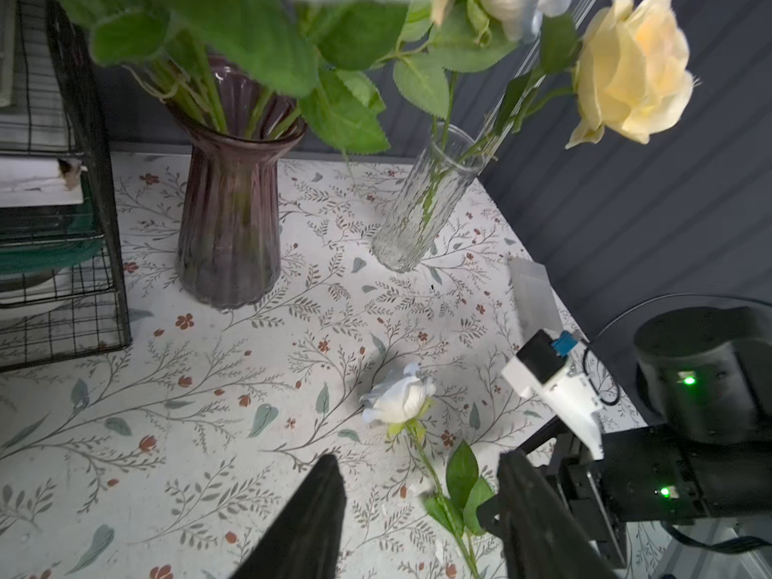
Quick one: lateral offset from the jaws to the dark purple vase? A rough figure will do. 0.18 metres to the left, more or less.
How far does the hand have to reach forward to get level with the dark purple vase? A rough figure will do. Close to 0.23 metres.
